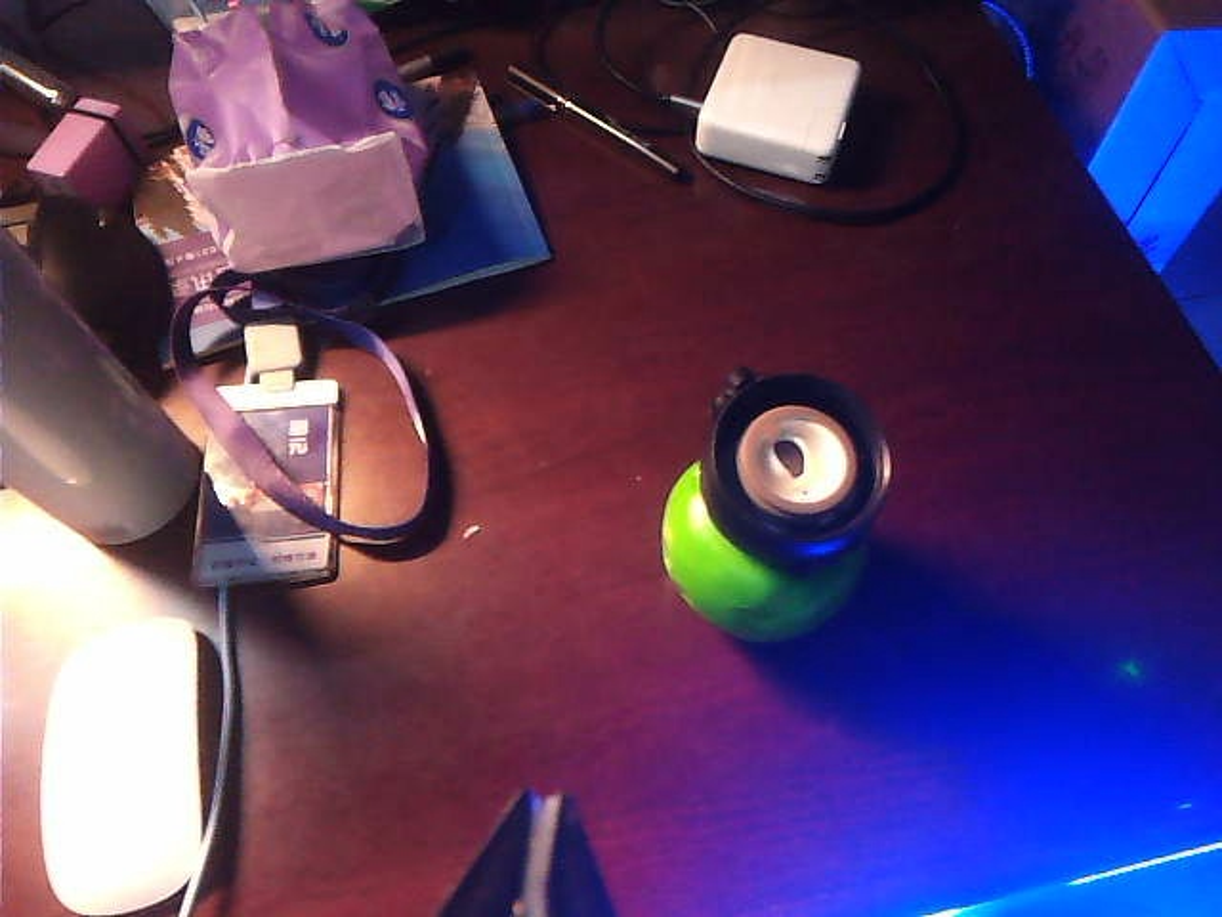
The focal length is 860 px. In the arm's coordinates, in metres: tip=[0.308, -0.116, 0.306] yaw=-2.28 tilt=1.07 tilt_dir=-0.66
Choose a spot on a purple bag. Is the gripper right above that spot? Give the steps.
Purple bag: at (294, 106)
Going straight down, the gripper lands: below the image
Offset right in the image ~ -0.161 m
Offset up in the image ~ 0.331 m
Image right, in the arm's axes = (cos(yaw), sin(yaw)) = (cos(-2.28), sin(-2.28)) = (-0.651, -0.759)
Image up, in the arm's axes = (-sin(yaw), cos(yaw)) = (0.759, -0.651)
Move = offset right * image right + offset up * image up = -0.161 * (-0.651, -0.759) + 0.331 * (0.759, -0.651) = (0.356, -0.093) m
Goal = tip + move = (0.308, -0.116) + (0.356, -0.093) = (0.664, -0.209) m
Length of the move = sqrt(0.356**2 + (-0.093)**2) = 0.368 m
Lined up (within 0.02 m)? 0.368 >= 0.02, so no
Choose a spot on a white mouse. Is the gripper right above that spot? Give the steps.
White mouse: at (125, 768)
Going straight down, the gripper lands: below the image
Offset right in the image ~ -0.206 m
Offset up in the image ~ 0.059 m
Image right, in the arm's axes = (cos(yaw), sin(yaw)) = (cos(-2.28), sin(-2.28)) = (-0.651, -0.759)
Image up, in the arm's axes = (-sin(yaw), cos(yaw)) = (0.759, -0.651)
Move = offset right * image right + offset up * image up = -0.206 * (-0.651, -0.759) + 0.059 * (0.759, -0.651) = (0.179, 0.118) m
Goal = tip + move = (0.308, -0.116) + (0.179, 0.118) = (0.487, 0.002) m
Length of the move = sqrt(0.179**2 + 0.118**2) = 0.214 m
Lined up (within 0.02 m)? 0.214 >= 0.02, so no
